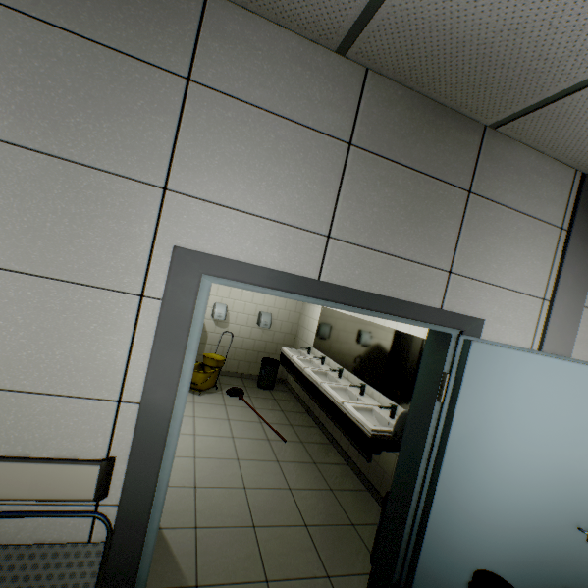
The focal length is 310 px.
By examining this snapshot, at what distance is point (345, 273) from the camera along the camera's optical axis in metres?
1.69

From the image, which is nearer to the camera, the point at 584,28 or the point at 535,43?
the point at 584,28

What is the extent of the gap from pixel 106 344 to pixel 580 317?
297 cm

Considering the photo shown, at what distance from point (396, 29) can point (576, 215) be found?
5.77 ft

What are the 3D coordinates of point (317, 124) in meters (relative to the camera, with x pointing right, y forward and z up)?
(0.11, 1.57, 0.85)

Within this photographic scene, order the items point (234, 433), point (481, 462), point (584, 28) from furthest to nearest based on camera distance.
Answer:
point (234, 433), point (481, 462), point (584, 28)

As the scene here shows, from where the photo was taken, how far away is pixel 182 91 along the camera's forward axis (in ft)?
4.49

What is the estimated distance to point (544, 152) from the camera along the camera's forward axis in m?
2.01

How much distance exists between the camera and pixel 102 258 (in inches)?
52.3

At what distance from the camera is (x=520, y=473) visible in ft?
6.68

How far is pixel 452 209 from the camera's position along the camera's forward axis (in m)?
1.87

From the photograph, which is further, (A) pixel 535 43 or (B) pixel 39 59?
(A) pixel 535 43

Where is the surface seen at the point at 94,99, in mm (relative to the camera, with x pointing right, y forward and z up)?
(-820, 1270, 797)

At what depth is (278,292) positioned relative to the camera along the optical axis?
159 centimetres

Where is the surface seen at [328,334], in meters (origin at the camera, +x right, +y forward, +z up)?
(0.59, 5.51, -0.71)

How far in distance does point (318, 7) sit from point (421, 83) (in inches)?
25.5

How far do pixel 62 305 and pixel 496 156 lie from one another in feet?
8.04

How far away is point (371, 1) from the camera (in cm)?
126

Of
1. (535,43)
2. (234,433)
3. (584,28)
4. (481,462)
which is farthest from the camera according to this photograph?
(234,433)

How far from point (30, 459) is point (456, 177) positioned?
2.53m

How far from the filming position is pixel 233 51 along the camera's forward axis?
1421 mm

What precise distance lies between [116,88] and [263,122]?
0.63 m

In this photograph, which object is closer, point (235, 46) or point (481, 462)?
point (235, 46)
